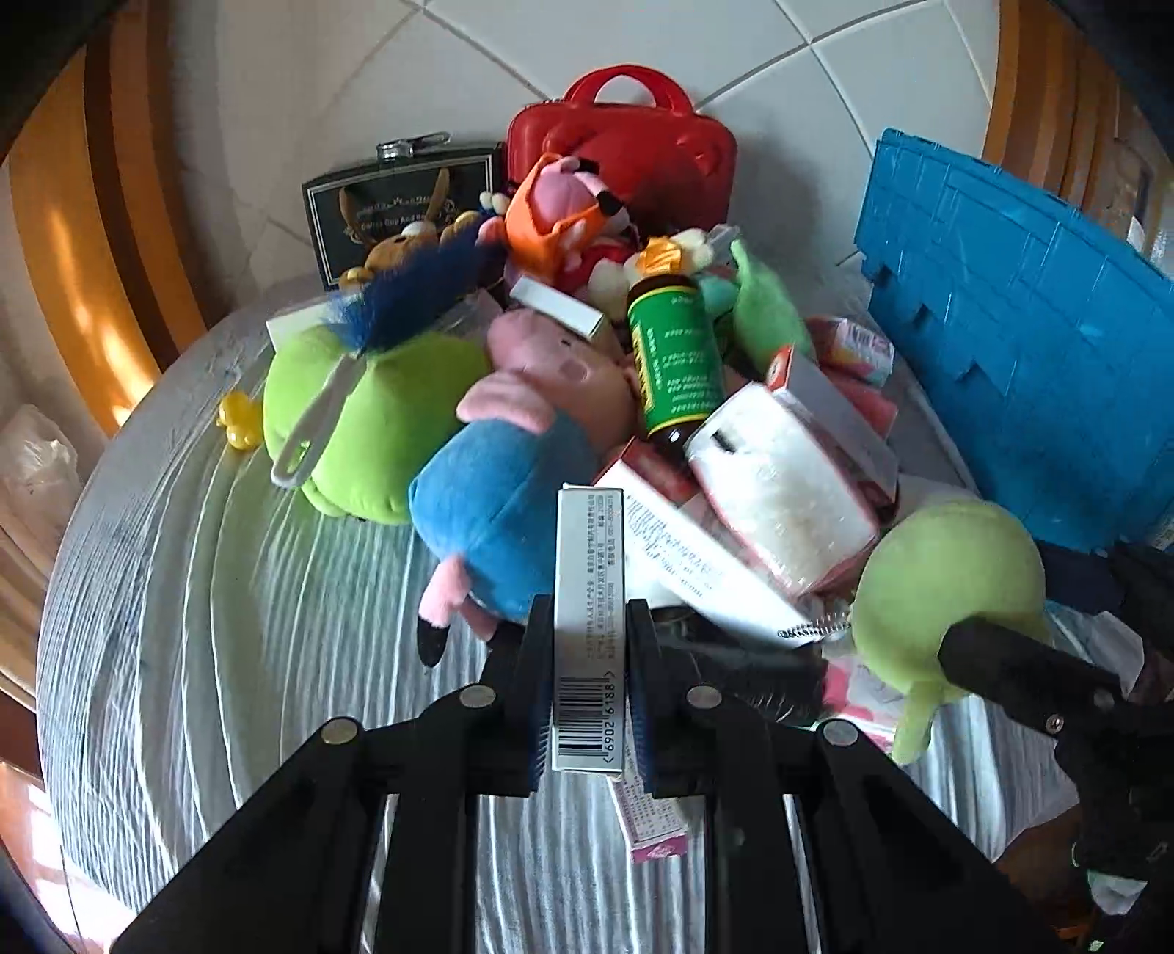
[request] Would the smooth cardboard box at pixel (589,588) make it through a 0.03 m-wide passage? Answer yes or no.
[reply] yes
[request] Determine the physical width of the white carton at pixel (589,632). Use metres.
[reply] about 0.018 m
